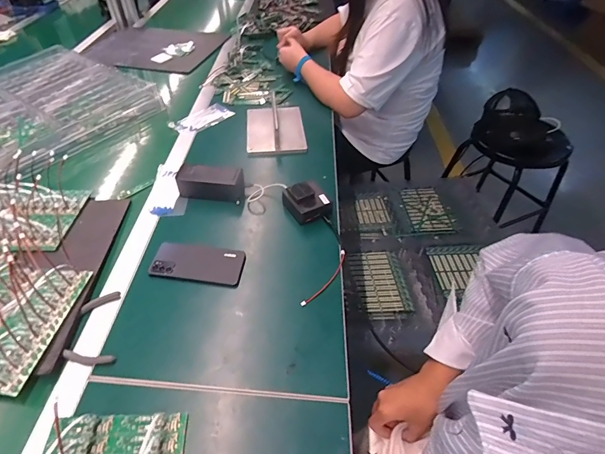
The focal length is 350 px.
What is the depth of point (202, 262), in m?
0.605
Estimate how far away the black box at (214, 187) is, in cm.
71.8
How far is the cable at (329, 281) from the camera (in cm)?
57.9
